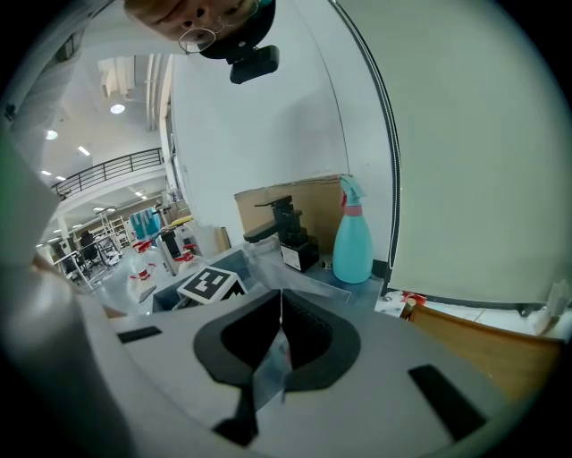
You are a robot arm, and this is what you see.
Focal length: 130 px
Taking depth into account, the spot at pixel x=316, y=104 and the spot at pixel x=262, y=130 are 23.0 cm apart.
As for the spot at pixel x=216, y=137 and the spot at pixel x=289, y=139, the farther away is the spot at pixel x=216, y=137.
Relative to the camera, the spot at pixel x=384, y=178 sits at a depth of 24.5 cm.
